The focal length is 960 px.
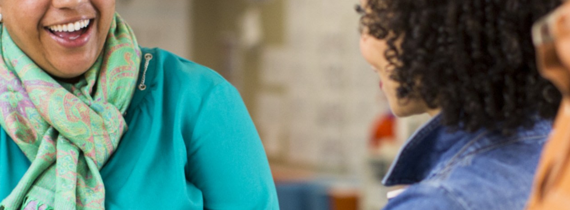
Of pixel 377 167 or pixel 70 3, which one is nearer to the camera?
pixel 70 3

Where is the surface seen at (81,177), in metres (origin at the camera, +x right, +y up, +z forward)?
(-0.35, -0.12, 1.63)

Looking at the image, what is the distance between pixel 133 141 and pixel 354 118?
5857 mm

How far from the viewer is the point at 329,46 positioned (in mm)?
7665

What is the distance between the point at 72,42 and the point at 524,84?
2.91ft

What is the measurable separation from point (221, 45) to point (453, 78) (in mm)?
8217

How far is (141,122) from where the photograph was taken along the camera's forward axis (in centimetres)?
169

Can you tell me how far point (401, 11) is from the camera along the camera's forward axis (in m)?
1.04

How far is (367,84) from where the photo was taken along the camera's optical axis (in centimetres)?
728

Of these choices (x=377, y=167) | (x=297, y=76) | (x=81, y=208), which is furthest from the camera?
(x=297, y=76)

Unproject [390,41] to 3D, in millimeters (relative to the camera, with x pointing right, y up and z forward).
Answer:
(117, 71, 1075)

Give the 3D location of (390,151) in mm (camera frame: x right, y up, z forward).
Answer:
(664, -293, 6091)

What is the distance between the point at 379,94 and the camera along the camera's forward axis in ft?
23.1

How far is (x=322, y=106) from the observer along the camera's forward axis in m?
7.83

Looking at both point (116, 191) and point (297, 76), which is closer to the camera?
point (116, 191)

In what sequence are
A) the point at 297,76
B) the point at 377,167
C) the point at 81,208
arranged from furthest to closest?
the point at 297,76 > the point at 377,167 > the point at 81,208

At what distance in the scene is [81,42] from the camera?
1667mm

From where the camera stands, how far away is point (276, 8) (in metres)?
8.30

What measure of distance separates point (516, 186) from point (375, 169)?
5.41 meters

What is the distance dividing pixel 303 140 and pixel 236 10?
1.52 metres

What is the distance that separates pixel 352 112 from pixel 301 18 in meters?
0.97

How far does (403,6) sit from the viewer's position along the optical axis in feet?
3.41
